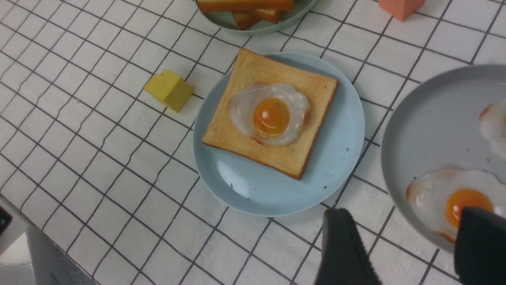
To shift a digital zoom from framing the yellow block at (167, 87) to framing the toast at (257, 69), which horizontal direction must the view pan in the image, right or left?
right
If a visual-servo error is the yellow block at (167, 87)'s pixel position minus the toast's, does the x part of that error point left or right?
left
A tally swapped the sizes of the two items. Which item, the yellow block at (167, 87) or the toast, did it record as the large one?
the yellow block
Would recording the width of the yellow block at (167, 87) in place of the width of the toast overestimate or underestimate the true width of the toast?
underestimate
